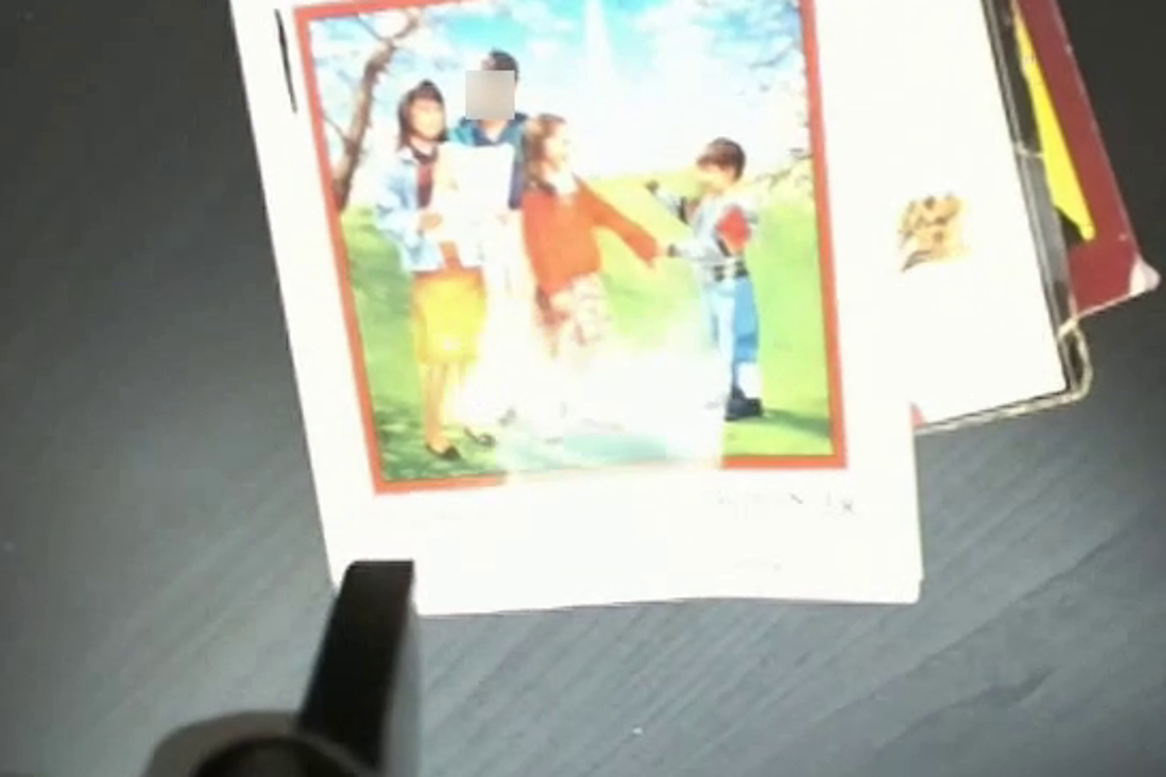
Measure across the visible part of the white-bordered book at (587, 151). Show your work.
Real span: about 14.7 cm
Edges: (262, 185), (883, 121)
Span in the image = sqrt((883 - 262)^2 + (185 - 121)^2) = 624 px
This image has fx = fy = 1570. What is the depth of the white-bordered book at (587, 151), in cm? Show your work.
Distance from the camera = focal length * real span / span in the image = 1570 * 14.7 / 624 = 37.0 cm
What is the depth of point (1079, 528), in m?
0.393
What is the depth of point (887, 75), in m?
0.366
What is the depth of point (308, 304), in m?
0.378
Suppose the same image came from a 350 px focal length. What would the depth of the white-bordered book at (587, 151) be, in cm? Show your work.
Distance from the camera = focal length * real span / span in the image = 350 * 14.7 / 624 = 8.2 cm
